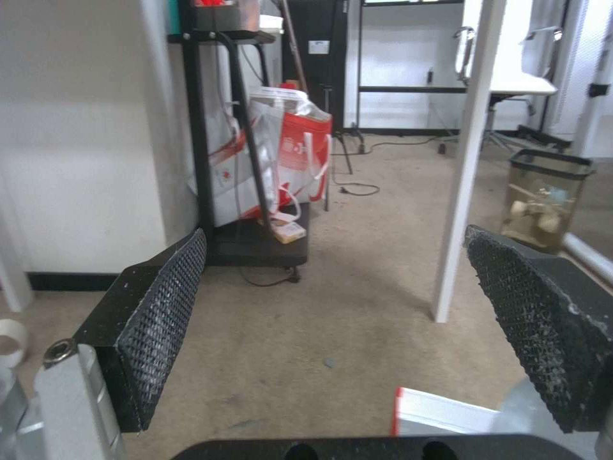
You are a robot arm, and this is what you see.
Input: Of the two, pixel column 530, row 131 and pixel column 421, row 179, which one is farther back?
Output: pixel column 530, row 131
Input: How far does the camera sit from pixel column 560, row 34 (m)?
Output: 2.14 meters
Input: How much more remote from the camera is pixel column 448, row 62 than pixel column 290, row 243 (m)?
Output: 1.50 meters
